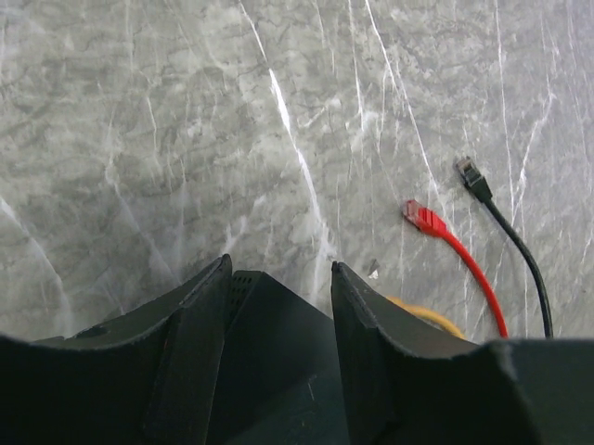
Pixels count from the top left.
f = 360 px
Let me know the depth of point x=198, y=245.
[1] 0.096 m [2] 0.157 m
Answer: [2]
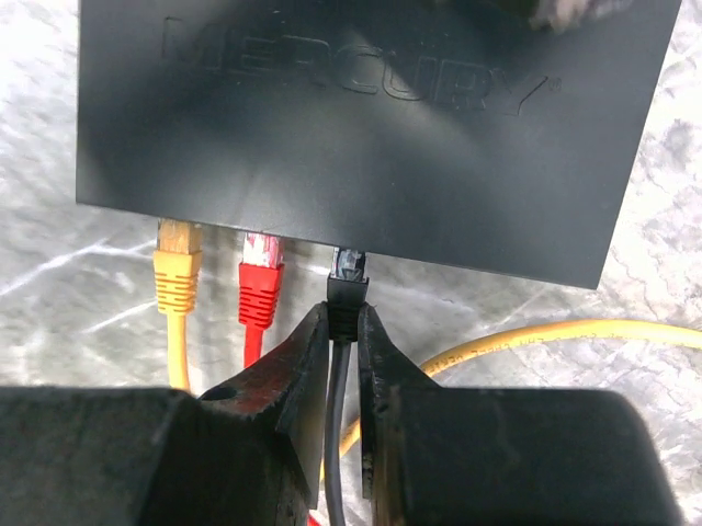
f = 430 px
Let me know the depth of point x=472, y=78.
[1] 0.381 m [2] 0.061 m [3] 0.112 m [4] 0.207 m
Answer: [3]
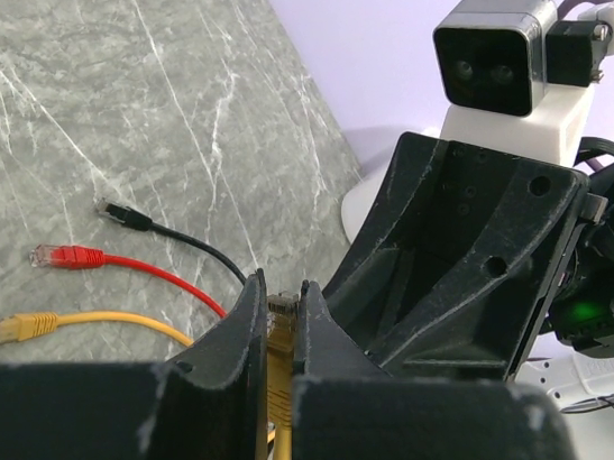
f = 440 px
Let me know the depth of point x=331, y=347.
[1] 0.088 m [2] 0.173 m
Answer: [1]
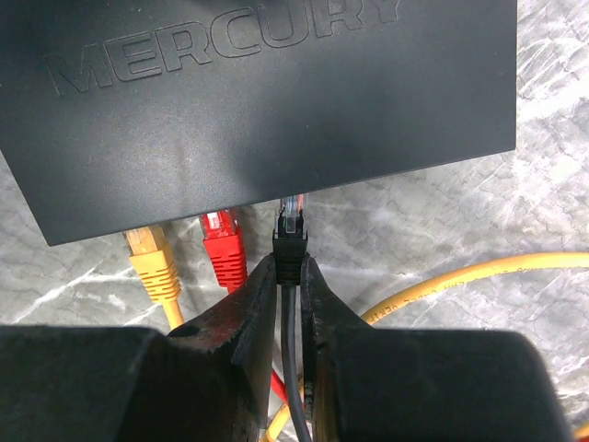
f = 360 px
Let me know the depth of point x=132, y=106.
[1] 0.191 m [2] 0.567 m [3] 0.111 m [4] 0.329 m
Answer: [3]
